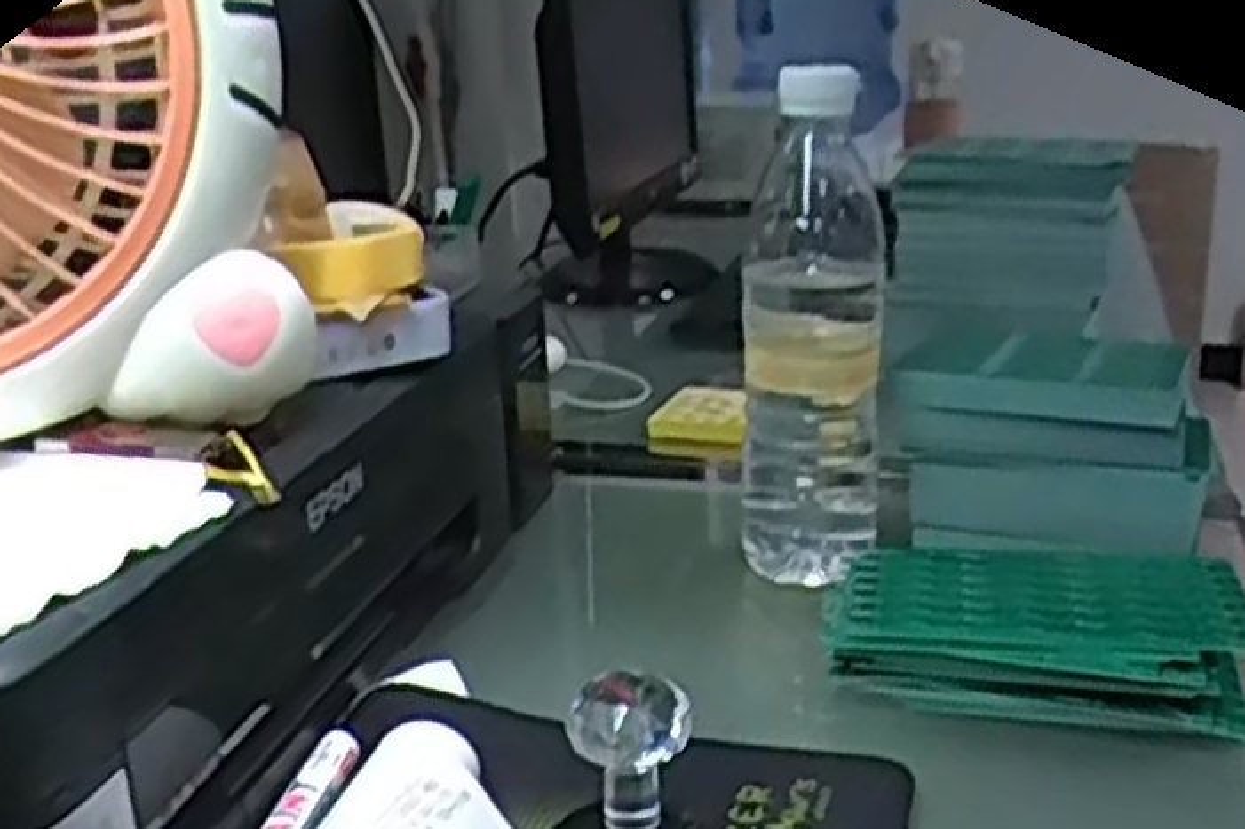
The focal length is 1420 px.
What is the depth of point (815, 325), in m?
0.594
